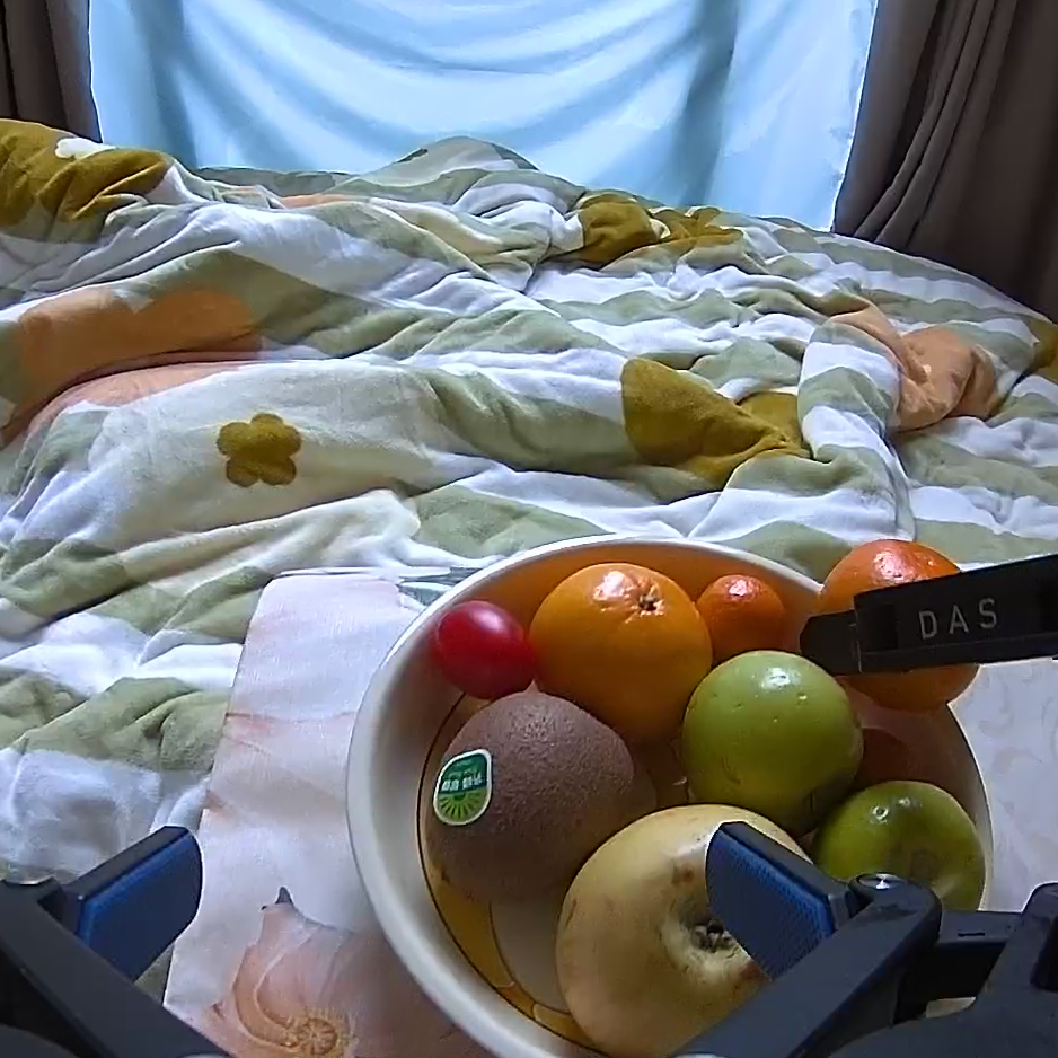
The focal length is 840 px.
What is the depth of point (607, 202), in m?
1.025
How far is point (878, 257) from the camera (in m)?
1.020
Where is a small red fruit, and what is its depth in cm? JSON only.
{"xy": [481, 642], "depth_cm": 24.8}
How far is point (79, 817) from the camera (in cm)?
43.7
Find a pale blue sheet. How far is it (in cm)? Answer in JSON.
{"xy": [662, 31], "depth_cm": 105.5}
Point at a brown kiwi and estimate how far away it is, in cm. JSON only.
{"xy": [530, 810], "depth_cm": 21.0}
